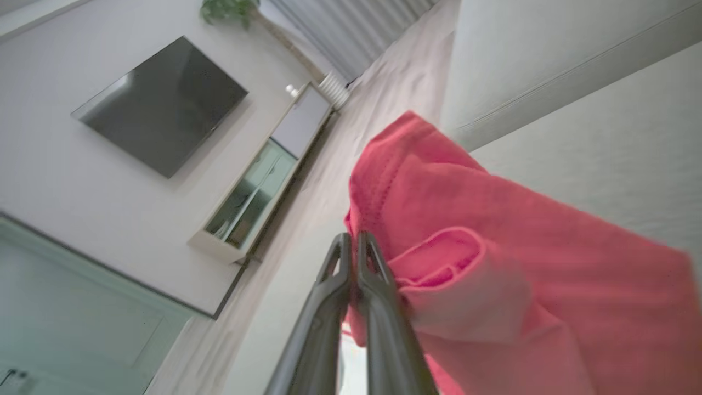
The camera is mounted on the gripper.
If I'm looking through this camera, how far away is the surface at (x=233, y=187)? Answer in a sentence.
I'd estimate 2.08m.
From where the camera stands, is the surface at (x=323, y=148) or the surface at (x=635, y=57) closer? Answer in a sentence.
The surface at (x=635, y=57) is in front.
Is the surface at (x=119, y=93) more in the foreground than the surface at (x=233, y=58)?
yes
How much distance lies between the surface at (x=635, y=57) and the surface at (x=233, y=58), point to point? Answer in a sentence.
It comes to 3.21m.
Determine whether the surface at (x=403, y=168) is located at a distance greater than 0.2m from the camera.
no
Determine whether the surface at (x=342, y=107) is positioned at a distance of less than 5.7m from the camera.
yes
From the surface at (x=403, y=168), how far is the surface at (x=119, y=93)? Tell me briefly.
approx 2.67m
